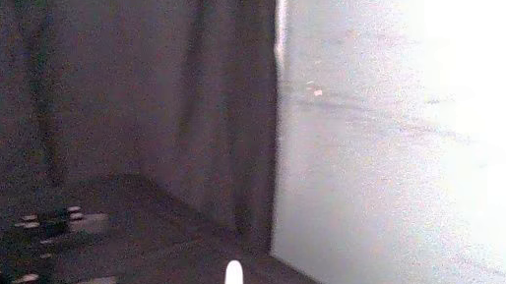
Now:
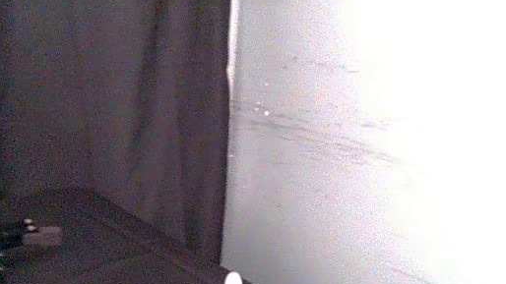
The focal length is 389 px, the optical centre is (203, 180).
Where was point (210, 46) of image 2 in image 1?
[257, 25]
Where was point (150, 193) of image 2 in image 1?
[198, 179]
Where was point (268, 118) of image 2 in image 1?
[320, 98]
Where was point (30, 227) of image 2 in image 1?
[76, 214]
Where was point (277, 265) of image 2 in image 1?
[330, 253]
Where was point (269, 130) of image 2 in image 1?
[321, 111]
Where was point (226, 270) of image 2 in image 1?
[274, 259]
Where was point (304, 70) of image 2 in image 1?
[360, 45]
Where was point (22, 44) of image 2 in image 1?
[69, 34]
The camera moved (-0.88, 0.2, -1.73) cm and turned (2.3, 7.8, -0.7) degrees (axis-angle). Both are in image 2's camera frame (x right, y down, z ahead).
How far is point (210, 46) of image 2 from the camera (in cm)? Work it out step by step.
Match in image 1: (257, 25)
Lens distortion: small
With the camera's turn undone = (257, 25) rotated by (-2.3, -7.8, 0.7) degrees = (205, 45)
Disparity in x = 205 - 210 = -5 px, too small to triangulate
Depth ~ 82.7 cm
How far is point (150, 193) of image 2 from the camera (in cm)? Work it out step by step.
Match in image 1: (198, 179)
Lens distortion: small
With the camera's turn undone = (198, 179) rotated by (-2.3, -7.8, 0.7) degrees = (144, 194)
Disparity in x = 144 - 150 = -6 px, too small to triangulate
Depth ~ 91.8 cm
